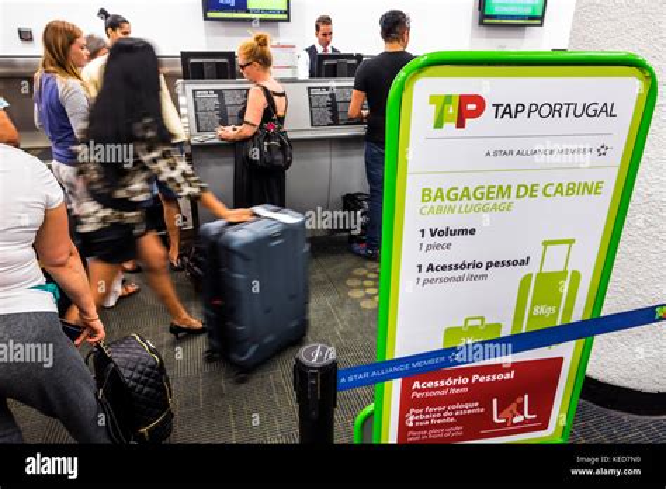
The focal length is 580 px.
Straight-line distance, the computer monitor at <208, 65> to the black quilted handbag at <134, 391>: 2.4 m.
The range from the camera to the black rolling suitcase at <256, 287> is 2.4 m.
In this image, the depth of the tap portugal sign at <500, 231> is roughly 1.5 m.
